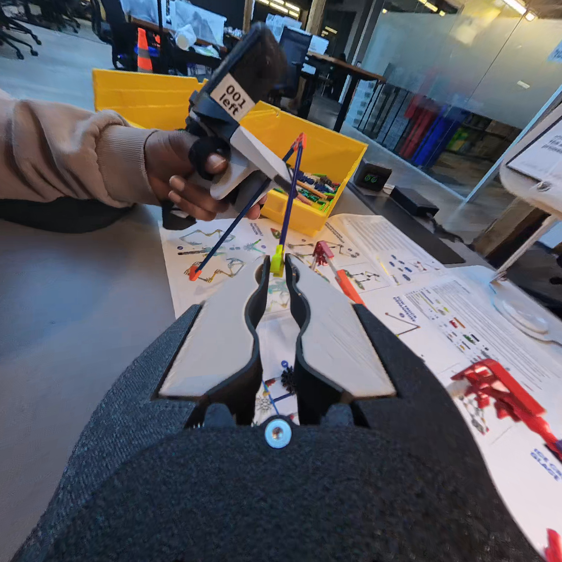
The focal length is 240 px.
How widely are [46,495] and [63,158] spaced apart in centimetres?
26.2

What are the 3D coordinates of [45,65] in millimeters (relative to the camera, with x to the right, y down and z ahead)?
(-2814, -2573, 2818)

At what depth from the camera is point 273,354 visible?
221mm

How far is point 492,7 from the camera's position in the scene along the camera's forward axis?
3.116 metres

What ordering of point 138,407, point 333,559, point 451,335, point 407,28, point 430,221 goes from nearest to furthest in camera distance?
1. point 333,559
2. point 138,407
3. point 451,335
4. point 430,221
5. point 407,28

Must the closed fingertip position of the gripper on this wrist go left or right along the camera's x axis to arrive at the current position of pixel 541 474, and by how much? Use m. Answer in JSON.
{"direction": "right", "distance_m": 0.224}

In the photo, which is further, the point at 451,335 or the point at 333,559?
the point at 451,335

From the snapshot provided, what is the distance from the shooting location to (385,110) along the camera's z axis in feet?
15.553

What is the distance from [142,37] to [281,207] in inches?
100.71

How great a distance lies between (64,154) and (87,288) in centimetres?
12.7

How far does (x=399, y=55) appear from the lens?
424.2 centimetres

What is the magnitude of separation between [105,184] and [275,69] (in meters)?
0.211

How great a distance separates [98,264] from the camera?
0.800 ft

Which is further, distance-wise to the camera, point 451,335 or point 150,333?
point 451,335

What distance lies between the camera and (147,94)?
1.525 ft

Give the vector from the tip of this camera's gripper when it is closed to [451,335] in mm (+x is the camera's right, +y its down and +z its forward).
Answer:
(215, 84, 145)

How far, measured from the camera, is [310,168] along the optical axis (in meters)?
0.570

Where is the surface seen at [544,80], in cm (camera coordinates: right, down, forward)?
(297.5, -226.6, 265.9)

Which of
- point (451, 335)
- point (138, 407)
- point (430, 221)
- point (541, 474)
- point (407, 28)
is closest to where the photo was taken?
point (138, 407)

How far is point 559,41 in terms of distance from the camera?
8.370ft

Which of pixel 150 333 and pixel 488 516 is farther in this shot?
pixel 150 333

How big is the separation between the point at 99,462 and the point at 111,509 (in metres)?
0.013

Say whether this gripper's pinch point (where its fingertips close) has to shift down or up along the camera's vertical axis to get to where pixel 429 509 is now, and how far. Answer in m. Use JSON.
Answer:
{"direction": "down", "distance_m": 0.055}

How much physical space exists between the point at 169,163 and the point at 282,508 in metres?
0.272

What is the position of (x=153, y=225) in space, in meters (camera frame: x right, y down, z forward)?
(-0.166, -0.072, 0.306)

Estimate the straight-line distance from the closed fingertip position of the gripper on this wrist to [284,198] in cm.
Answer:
21.6

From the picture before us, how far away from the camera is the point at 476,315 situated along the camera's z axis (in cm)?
33.9
